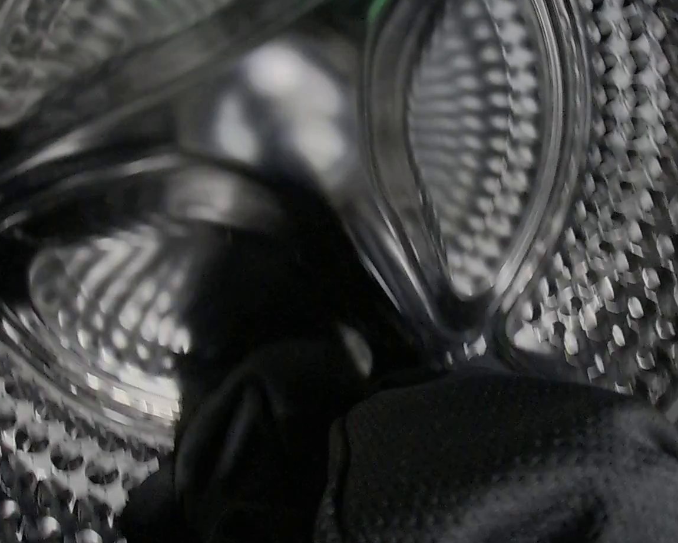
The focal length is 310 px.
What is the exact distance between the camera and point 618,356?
169mm

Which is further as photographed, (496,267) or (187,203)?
(496,267)

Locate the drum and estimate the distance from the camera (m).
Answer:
(664, 182), 0.149 m

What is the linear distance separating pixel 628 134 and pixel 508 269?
0.548 feet

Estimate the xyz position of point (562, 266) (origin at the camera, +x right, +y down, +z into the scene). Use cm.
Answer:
(20.0, -1.3, 23.4)

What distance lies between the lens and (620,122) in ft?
0.598

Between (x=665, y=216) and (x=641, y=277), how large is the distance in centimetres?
5.2

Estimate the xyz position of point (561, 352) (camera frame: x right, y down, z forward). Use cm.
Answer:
(19.6, 6.6, 21.9)

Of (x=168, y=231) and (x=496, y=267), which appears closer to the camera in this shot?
(x=168, y=231)

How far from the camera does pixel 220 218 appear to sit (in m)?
0.192

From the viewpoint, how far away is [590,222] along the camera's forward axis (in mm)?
214

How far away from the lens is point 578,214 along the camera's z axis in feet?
0.744

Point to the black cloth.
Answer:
[500,510]

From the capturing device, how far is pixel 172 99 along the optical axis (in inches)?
6.00

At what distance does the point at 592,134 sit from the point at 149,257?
362mm

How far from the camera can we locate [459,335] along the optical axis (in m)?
0.272

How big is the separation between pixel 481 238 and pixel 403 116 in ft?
0.459

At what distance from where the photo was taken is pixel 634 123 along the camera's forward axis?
6.63 inches

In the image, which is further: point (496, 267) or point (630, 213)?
point (496, 267)
